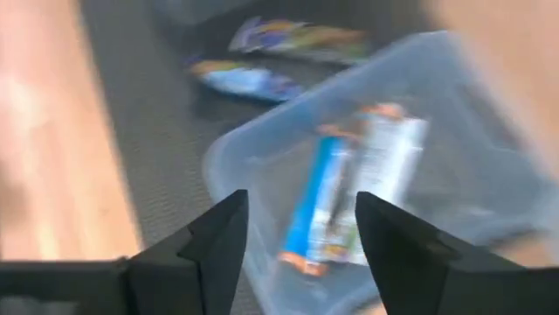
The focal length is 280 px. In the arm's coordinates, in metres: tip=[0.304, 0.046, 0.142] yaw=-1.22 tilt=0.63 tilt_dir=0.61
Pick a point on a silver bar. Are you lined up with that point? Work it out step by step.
Silver bar: at (380, 175)
Spot straight below the gripper: (320, 218)
Offset right in the image ≈ 0.050 m
Offset up in the image ≈ 0.036 m
Image right, in the arm's axes = (cos(yaw), sin(yaw)) = (cos(-1.22), sin(-1.22)) = (0.344, -0.939)
Image up, in the arm's axes = (-sin(yaw), cos(yaw)) = (0.939, 0.344)
Move = offset right × image right + offset up × image up = 0.050 × (0.344, -0.939) + 0.036 × (0.939, 0.344) = (0.051, -0.035) m
New position = tip + move = (0.304, 0.046) + (0.051, -0.035) = (0.355, 0.011) m
Distance to move = √(0.051² + (-0.035)²) = 0.062 m
Lined up (within 0.02 m)? 0.062 ≥ 0.02, so no
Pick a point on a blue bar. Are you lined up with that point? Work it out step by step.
Blue bar: at (316, 197)
Spot straight below the gripper: (320, 218)
Offset right in the image ≈ -0.003 m
Offset up in the image ≈ 0.018 m
Image right, in the arm's axes = (cos(yaw), sin(yaw)) = (cos(-1.22), sin(-1.22)) = (0.344, -0.939)
Image up, in the arm's axes = (-sin(yaw), cos(yaw)) = (0.939, 0.344)
Move = offset right × image right + offset up × image up = -0.003 × (0.344, -0.939) + 0.018 × (0.939, 0.344) = (0.016, 0.009) m
New position = tip + move = (0.304, 0.046) + (0.016, 0.009) = (0.320, 0.055) m
Distance to move = √(0.016² + 0.009²) = 0.018 m
Lined up (within 0.02 m)? 0.018 < 0.02, so yes
